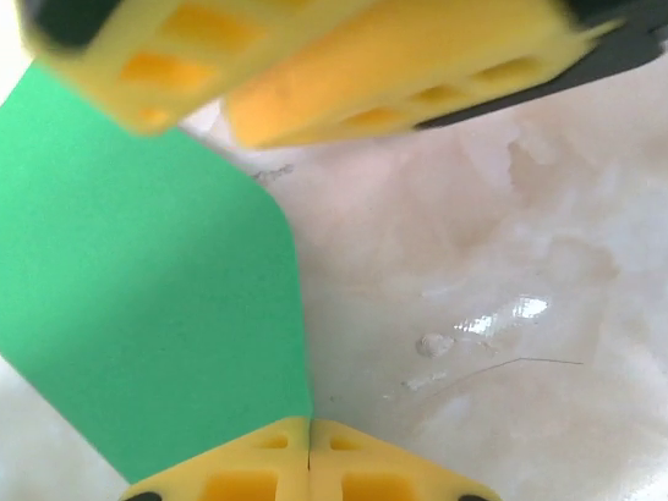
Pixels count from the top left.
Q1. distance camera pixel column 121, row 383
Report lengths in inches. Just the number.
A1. 5.7

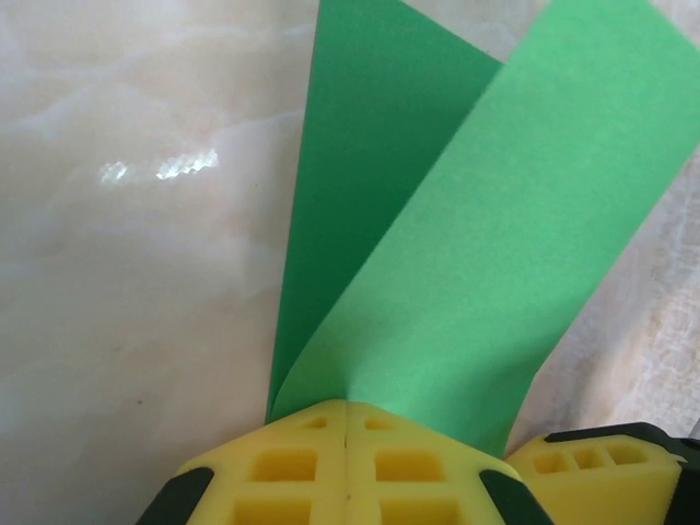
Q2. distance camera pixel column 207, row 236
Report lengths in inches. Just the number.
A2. 2.7

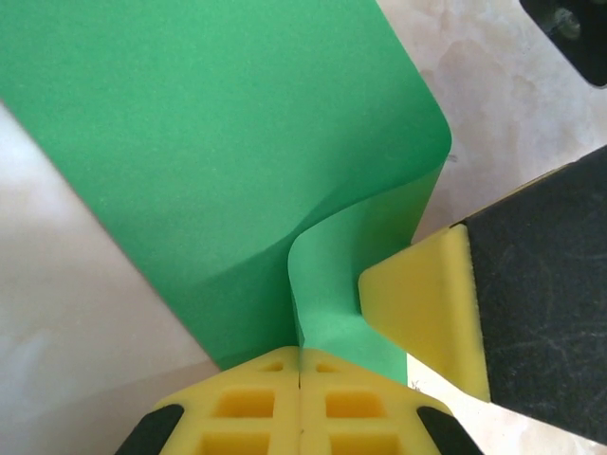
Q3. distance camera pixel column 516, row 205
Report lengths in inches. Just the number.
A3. 2.4

